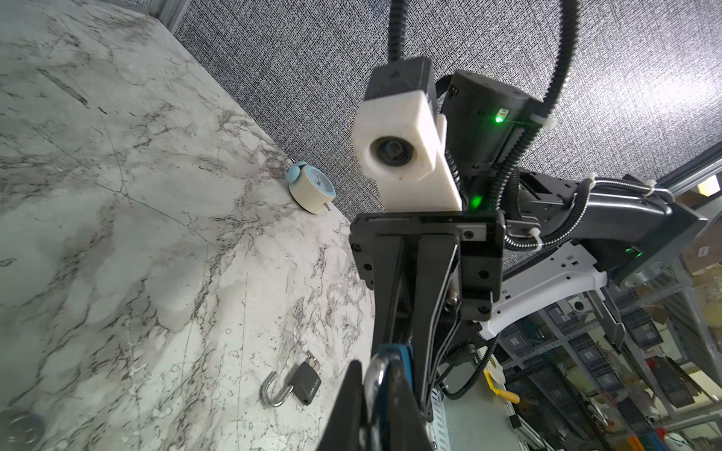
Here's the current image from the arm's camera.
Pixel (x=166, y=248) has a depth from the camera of 26 centimeters.
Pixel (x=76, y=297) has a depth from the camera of 19 centimeters.
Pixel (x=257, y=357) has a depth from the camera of 27 centimeters.
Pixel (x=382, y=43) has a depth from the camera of 53 centimeters.
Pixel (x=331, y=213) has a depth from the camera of 58 centimeters.
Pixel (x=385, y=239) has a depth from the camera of 16 centimeters.
